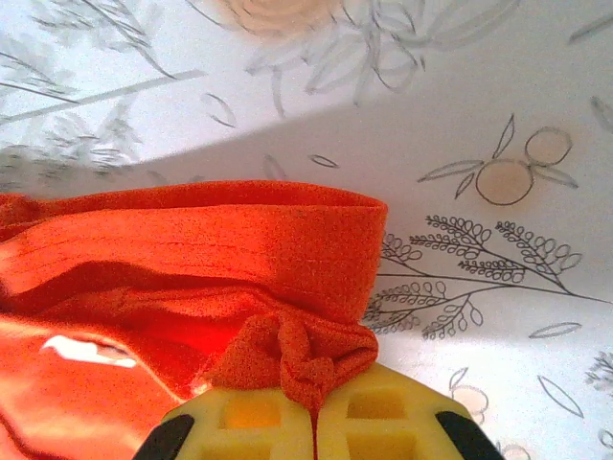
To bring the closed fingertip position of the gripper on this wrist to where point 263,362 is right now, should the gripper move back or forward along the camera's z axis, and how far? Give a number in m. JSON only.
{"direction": "back", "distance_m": 0.017}

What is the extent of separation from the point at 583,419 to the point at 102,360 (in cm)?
13.3

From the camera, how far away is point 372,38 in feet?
0.280

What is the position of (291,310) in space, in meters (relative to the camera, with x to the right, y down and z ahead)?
(-0.004, 0.019, 0.086)

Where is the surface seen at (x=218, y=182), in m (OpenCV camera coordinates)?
(-0.025, -0.013, 0.103)

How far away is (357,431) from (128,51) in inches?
4.46

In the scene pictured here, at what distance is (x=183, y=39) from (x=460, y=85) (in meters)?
0.073

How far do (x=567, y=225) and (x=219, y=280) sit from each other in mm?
83

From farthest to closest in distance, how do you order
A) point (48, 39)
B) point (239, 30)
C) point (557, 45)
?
1. point (48, 39)
2. point (239, 30)
3. point (557, 45)

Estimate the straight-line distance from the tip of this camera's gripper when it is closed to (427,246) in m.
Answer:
0.042

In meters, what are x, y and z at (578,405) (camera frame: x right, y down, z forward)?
(0.067, 0.044, 0.093)

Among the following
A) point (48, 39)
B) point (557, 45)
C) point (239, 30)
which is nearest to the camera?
point (557, 45)

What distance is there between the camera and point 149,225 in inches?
3.78

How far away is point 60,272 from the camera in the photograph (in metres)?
0.108

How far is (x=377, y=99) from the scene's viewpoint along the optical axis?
0.089 meters

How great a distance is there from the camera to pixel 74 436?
12.8 cm

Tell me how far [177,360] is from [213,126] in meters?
0.064

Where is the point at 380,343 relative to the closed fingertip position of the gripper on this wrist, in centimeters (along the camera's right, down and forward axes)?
(1.9, -0.3, 1.3)

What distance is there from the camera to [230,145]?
10.4 centimetres

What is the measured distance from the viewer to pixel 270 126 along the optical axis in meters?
0.099

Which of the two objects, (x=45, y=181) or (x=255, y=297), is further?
(x=45, y=181)

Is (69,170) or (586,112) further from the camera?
(69,170)

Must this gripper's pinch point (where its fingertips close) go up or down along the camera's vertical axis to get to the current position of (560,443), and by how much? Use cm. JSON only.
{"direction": "down", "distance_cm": 2.0}

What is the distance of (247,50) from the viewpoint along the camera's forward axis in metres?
0.096

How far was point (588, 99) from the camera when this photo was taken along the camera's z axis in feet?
0.247

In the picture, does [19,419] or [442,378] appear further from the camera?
[19,419]

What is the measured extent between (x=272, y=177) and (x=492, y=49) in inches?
2.35
